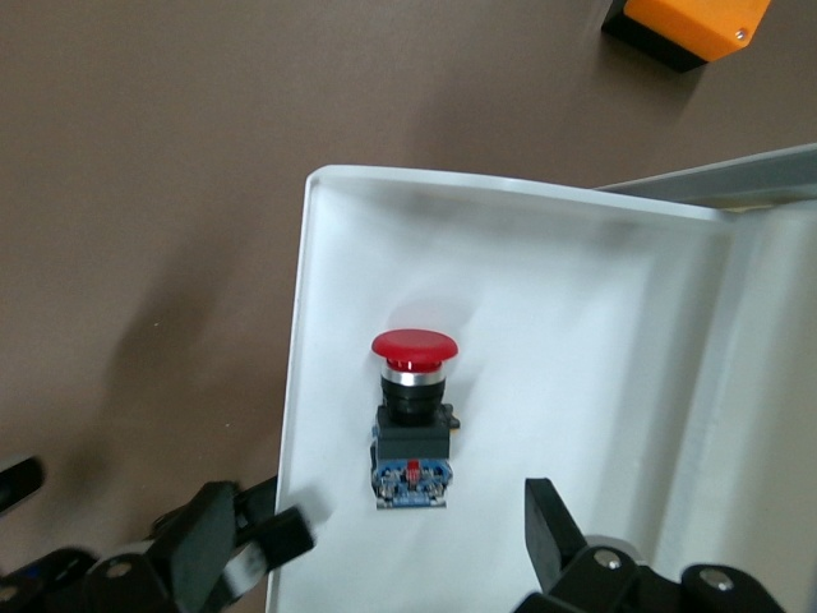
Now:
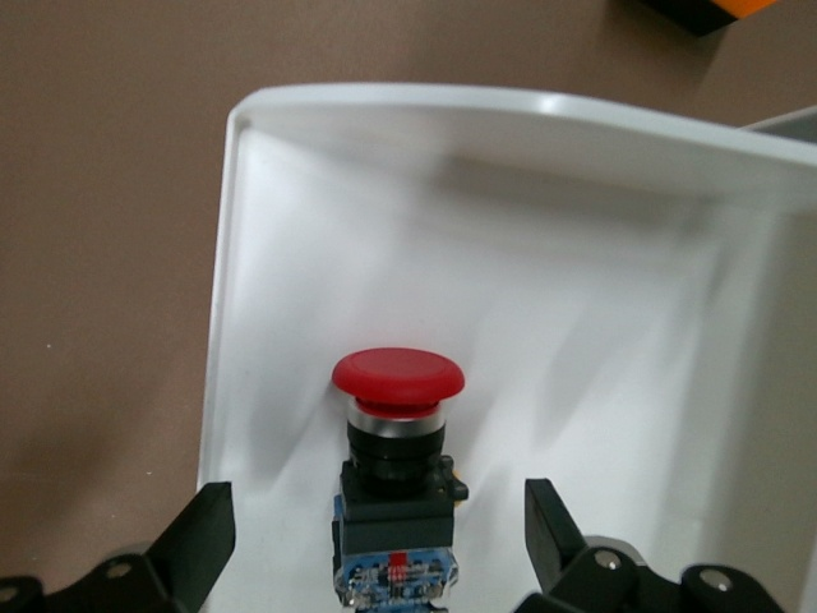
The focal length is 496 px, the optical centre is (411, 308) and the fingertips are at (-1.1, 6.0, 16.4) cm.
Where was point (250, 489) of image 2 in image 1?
[317, 419]
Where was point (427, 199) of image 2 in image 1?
[437, 230]
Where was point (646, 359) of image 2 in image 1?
[597, 337]
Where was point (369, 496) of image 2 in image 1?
[394, 423]
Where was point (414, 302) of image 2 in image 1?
[430, 295]
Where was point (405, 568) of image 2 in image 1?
[417, 472]
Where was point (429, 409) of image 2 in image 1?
[434, 367]
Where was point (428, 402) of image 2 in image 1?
[433, 363]
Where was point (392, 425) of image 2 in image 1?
[410, 378]
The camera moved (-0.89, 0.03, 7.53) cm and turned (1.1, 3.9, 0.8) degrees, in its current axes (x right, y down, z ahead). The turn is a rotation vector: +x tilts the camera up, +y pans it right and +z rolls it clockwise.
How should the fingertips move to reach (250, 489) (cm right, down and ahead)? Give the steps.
Match in image 1: (317, 419)
Lens distortion: small
Corrected for the turn = (317, 419) rotated by (-1.1, -3.9, -0.8) degrees = (283, 432)
Parallax in y = 432 - 489 = -57 px
Pixels from centre = 432 - 308 = 124 px
Depth = (focal length · move down - pixels from centre · move ahead) / parallax = (496 · 0.03 - 124 · 7.53) / (-57) = (14.88 - 933.72) / (-57) = -918.84 / (-57) = 16.1 cm
Right of the camera = (x - centre x) · depth / focal length = (250 - 411) · 16.1 / 496 = -5.2 cm
Down from the camera = (y - centre y) · depth / focal length = (489 - 308) · 16.1 / 496 = 5.9 cm
From the fingertips = (right, down, depth) - fingertips = (-5.2, 5.9, 16.1) - (-1.1, 6.0, 16.4) = (-4.1, -0.1, -0.3) cm
Between the fingers? maybe
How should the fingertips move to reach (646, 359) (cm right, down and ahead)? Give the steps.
Match in image 1: (597, 337)
Lens distortion: small
Corrected for the turn = (597, 337) rotated by (-1.1, -3.9, -0.8) degrees = (560, 343)
Parallax in x = 560 - 646 = -86 px
Pixels from centre = 560 - 411 = 149 px
Depth = (focal length · move right - pixels from centre · move ahead) / parallax = (496 · (-0.89) - 149 · 7.53) / (-86) = (-441.44 - 1121.97) / (-86) = -1563.41 / (-86) = 18.2 cm
Right of the camera = (x - centre x) · depth / focal length = (646 - 411) · 18.2 / 496 = 8.6 cm
Down from the camera = (y - centre y) · depth / focal length = (359 - 308) · 18.2 / 496 = 1.9 cm
From the fingertips = (right, down, depth) - fingertips = (8.6, 1.9, 18.2) - (-1.1, 6.0, 16.4) = (9.7, -4.1, 1.8) cm
Between the fingers? no
